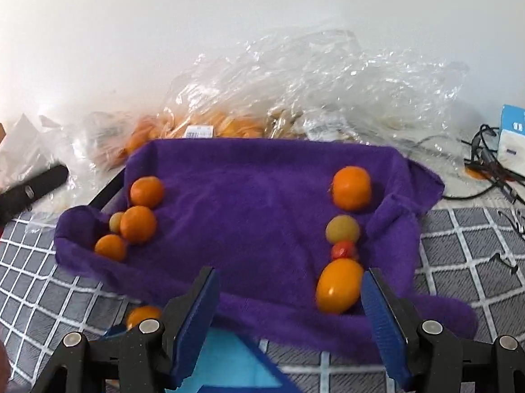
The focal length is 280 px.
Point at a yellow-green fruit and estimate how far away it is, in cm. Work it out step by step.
Position in the image: (341, 228)
Edges: (325, 230), (359, 228)
Size in pixels = sqrt((359 - 325)^2 + (230 - 228)^2) = 34 px
Real size ≈ 2.7 cm
Distance = focal length * real size / size in pixels = 280 * 2.7 / 34 = 22.2 cm
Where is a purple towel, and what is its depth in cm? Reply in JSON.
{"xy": [246, 208], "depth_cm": 27.6}
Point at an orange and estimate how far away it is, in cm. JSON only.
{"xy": [138, 224], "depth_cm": 23.8}
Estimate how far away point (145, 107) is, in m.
0.467
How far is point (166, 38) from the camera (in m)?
0.381
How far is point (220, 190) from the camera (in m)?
0.304
